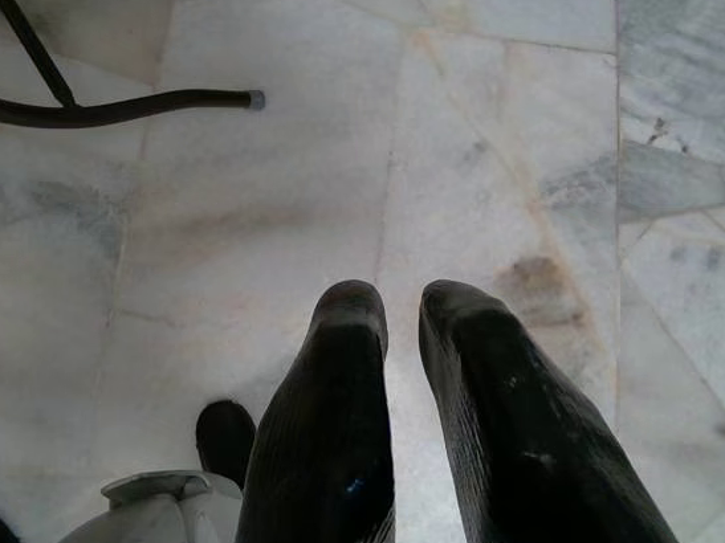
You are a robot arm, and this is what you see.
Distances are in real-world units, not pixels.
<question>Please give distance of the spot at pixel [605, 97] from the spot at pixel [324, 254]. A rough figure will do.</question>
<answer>0.45 m.</answer>
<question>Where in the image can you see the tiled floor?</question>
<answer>[451, 109]</answer>
